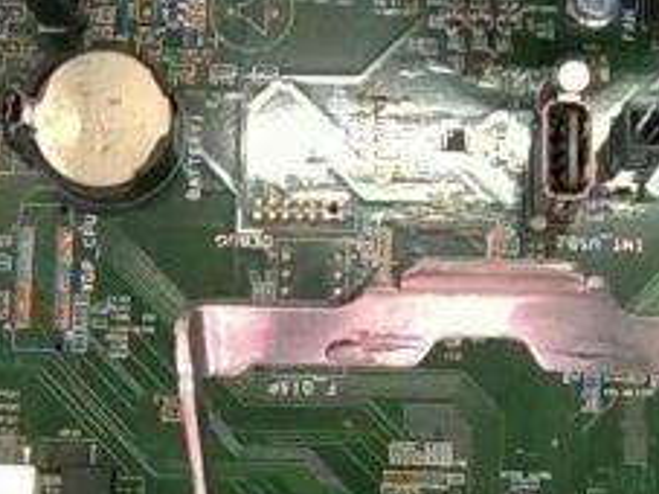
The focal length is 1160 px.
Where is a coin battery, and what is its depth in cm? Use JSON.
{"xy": [94, 111], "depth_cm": 16.2}
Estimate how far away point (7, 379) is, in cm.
16.5
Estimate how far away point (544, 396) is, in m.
0.165
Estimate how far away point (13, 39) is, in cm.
16.9
